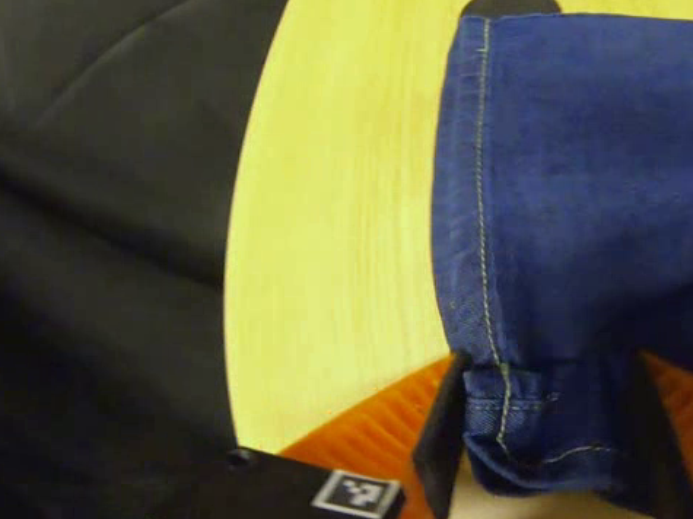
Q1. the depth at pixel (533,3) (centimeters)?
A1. 20.7 centimeters or so.

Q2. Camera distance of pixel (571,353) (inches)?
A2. Maybe 5.7 inches.

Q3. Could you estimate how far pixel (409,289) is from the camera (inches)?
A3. Its depth is about 7.2 inches.

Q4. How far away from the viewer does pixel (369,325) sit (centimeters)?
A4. Pixel (369,325) sits about 18.5 centimeters away.

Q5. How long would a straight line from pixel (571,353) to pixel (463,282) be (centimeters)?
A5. 4.9 centimeters

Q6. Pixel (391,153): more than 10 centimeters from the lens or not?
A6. Yes

